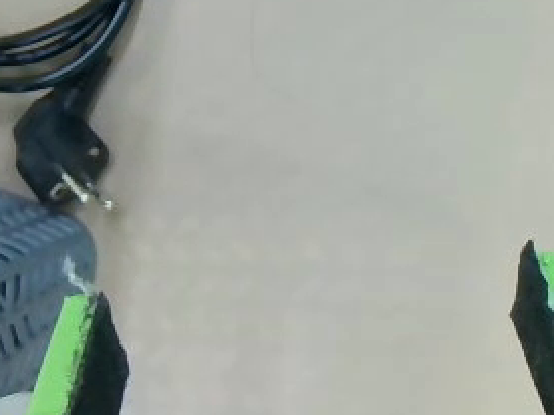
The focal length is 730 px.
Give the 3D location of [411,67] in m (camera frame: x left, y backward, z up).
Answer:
(-0.056, -0.297, 0.058)

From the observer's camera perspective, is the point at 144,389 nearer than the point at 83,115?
No

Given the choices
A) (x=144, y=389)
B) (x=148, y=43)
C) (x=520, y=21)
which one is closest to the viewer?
(x=520, y=21)

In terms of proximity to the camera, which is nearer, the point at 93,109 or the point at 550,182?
the point at 550,182

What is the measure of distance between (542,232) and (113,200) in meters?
0.190

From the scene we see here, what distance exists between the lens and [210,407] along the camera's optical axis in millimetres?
338

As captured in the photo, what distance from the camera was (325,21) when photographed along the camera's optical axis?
29.9 centimetres

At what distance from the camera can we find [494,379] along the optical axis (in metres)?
0.315

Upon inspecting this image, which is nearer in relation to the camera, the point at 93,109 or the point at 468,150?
the point at 468,150

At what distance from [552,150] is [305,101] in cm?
10.8

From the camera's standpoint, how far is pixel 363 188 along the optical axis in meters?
0.309

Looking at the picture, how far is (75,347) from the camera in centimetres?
12.1

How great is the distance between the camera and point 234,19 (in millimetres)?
304

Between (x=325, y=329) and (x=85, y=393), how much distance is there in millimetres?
215

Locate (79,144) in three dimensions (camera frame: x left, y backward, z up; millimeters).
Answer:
(84, -301, 25)

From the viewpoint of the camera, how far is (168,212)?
0.324 metres

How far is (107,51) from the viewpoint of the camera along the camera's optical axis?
304mm

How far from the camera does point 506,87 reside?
0.292 m

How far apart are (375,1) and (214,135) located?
0.295 ft

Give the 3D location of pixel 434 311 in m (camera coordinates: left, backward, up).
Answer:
(-0.068, -0.313, -0.046)

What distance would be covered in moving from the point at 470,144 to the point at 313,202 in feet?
0.234

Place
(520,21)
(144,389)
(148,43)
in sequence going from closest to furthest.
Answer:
(520,21)
(148,43)
(144,389)

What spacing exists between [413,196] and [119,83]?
0.138 meters
